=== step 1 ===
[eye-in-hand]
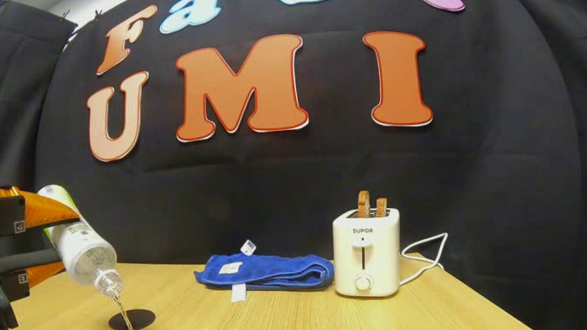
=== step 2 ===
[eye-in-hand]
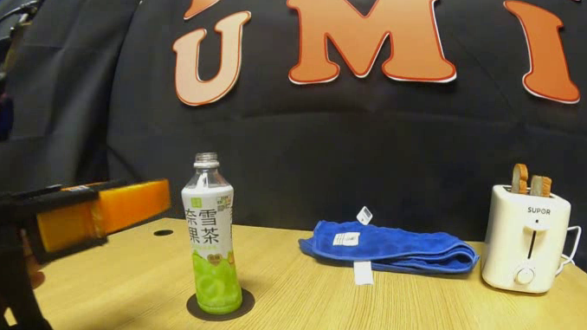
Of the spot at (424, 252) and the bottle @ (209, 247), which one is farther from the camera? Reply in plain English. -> the spot at (424, 252)
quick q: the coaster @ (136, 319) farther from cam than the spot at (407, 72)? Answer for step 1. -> No.
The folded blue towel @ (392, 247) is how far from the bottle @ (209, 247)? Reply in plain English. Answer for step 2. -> Approximately 318 mm.
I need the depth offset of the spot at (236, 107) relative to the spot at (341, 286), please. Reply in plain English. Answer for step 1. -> My estimate is 268 mm.
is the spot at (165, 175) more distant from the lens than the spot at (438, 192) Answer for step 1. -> Yes.
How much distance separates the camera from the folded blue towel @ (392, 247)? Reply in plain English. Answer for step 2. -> That's 444 mm.
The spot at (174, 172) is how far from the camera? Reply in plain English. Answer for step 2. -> I'd estimate 814 mm.
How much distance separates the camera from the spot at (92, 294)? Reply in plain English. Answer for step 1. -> Close to 474 mm.
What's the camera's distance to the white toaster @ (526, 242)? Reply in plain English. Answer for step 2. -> Approximately 262 mm.
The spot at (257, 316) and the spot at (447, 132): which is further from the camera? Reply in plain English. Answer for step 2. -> The spot at (447, 132), by depth.
